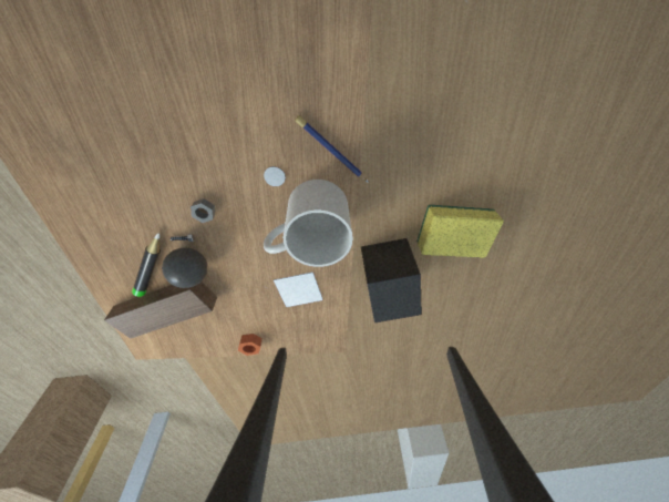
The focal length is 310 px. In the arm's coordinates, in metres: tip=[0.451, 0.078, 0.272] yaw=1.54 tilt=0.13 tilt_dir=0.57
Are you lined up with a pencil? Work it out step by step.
Pencil: at (329, 146)
Spot straight below the gripper: (338, 147)
Gap right in the picture ≈ -0.011 m
Gap up in the picture ≈ 0.004 m
Picture right, in the arm's axes = (cos(yaw), sin(yaw)) = (cos(1.54), sin(1.54)) = (0.031, 1.000)
Picture up, in the arm's axes = (-sin(yaw), cos(yaw)) = (-1.000, 0.031)
Move = gap right × picture right + gap up × picture up = -0.011 × (0.031, 1.000) + 0.004 × (-1.000, 0.031) = (-0.004, -0.011) m
Goal = tip + move = (0.451, 0.078) + (-0.004, -0.011) = (0.447, 0.067) m
Distance to move = √((-0.004)² + (-0.011)²) = 0.012 m
Lined up (within 0.02 m)? 0.012 < 0.02, so yes
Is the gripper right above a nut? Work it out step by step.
Nut: at (202, 215)
Spot straight below the gripper: (338, 147)
Gap right in the picture ≈ -0.183 m
Gap up in the picture ≈ -0.084 m
Picture right, in the arm's axes = (cos(yaw), sin(yaw)) = (cos(1.54), sin(1.54)) = (0.031, 1.000)
Picture up, in the arm's axes = (-sin(yaw), cos(yaw)) = (-1.000, 0.031)
Move = gap right × picture right + gap up × picture up = -0.183 × (0.031, 1.000) + (-0.084) × (-1.000, 0.031) = (0.078, -0.186) m
Goal = tip + move = (0.451, 0.078) + (0.078, -0.186) = (0.529, -0.108) m
Distance to move = √(0.078² + (-0.186)²) = 0.202 m
Lined up (within 0.02 m)? 0.202 ≥ 0.02, so no
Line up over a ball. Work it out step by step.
Ball: at (184, 267)
Spot straight below the gripper: (338, 147)
Gap right in the picture ≈ -0.210 m
Gap up in the picture ≈ -0.137 m
Picture right, in the arm's axes = (cos(yaw), sin(yaw)) = (cos(1.54), sin(1.54)) = (0.031, 1.000)
Picture up, in the arm's axes = (-sin(yaw), cos(yaw)) = (-1.000, 0.031)
Move = gap right × picture right + gap up × picture up = -0.210 × (0.031, 1.000) + (-0.137) × (-1.000, 0.031) = (0.130, -0.214) m
Goal = tip + move = (0.451, 0.078) + (0.130, -0.214) = (0.581, -0.136) m
Distance to move = √(0.130² + (-0.214)²) = 0.250 m
Lined up before the move (within 0.02 m)? 0.250 ≥ 0.02, so no
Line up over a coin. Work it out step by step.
Coin: at (274, 176)
Spot straight below the gripper: (338, 147)
Gap right in the picture ≈ -0.082 m
Gap up in the picture ≈ -0.035 m
Picture right, in the arm's axes = (cos(yaw), sin(yaw)) = (cos(1.54), sin(1.54)) = (0.031, 1.000)
Picture up, in the arm's axes = (-sin(yaw), cos(yaw)) = (-1.000, 0.031)
Move = gap right × picture right + gap up × picture up = -0.082 × (0.031, 1.000) + (-0.035) × (-1.000, 0.031) = (0.032, -0.083) m
Goal = tip + move = (0.451, 0.078) + (0.032, -0.083) = (0.483, -0.005) m
Distance to move = √(0.032² + (-0.083)²) = 0.089 m
Lined up before the move (within 0.02 m)? 0.089 ≥ 0.02, so no
